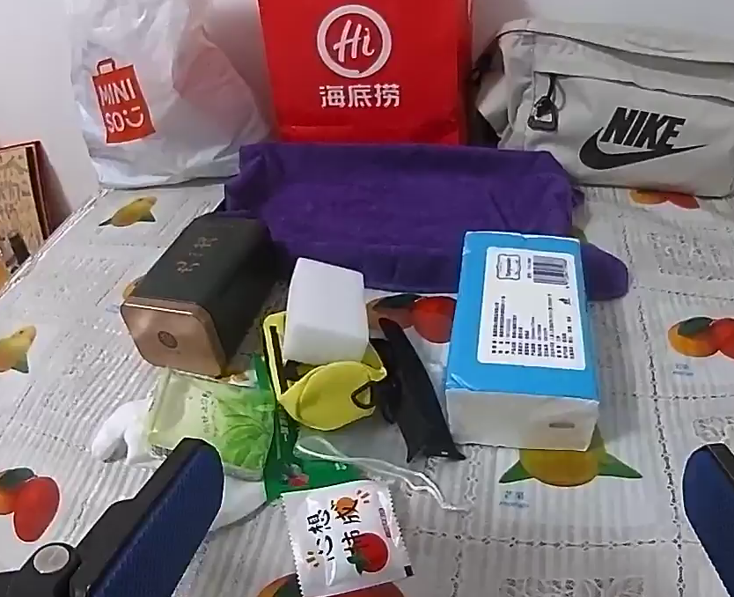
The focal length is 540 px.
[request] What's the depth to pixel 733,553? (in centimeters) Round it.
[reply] The estimated depth of pixel 733,553 from the camera is 7 cm.
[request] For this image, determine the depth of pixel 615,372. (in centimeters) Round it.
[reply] The camera is separated from pixel 615,372 by 36 cm.
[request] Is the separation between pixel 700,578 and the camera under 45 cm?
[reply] Yes.
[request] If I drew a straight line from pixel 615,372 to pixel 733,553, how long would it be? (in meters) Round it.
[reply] The real-world distance between pixel 615,372 and pixel 733,553 is approximately 0.31 m.
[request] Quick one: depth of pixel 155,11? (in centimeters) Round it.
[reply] The camera sees pixel 155,11 at a depth of 50 cm.
